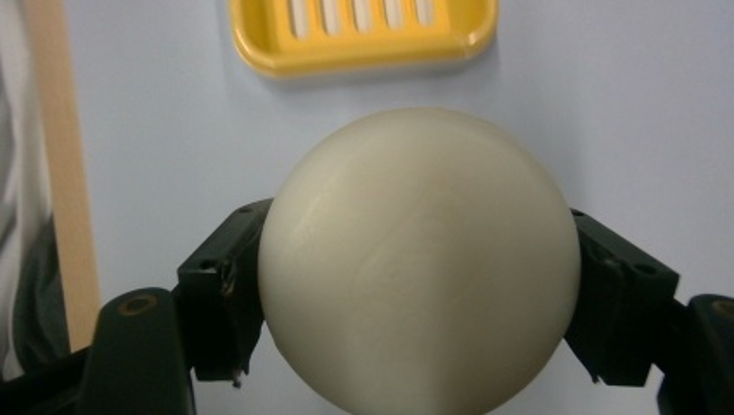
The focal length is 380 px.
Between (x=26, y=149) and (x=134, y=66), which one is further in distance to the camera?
(x=26, y=149)

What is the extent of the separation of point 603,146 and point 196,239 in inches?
9.62

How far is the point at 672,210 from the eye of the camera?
0.227 metres

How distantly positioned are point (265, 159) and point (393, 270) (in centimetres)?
16.7

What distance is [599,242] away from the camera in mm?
73

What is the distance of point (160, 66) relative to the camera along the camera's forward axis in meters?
0.210

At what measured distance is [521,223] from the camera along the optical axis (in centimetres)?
6.4

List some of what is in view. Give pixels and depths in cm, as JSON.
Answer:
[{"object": "yellow slotted plastic soap dish", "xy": [359, 35], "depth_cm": 20.5}]

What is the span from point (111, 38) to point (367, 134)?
0.709 ft

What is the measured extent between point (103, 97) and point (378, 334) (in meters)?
0.224

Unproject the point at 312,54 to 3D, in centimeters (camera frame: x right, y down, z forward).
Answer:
(-2.5, -7.2, 17.8)

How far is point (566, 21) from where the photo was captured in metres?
0.222

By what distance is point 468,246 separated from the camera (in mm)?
63

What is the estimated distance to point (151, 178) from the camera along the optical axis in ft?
0.690

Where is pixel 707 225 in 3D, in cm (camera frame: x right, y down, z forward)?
(20.8, 1.1, 22.8)

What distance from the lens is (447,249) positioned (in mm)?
62

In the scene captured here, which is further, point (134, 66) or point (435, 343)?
point (134, 66)

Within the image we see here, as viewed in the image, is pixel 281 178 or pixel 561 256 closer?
pixel 561 256
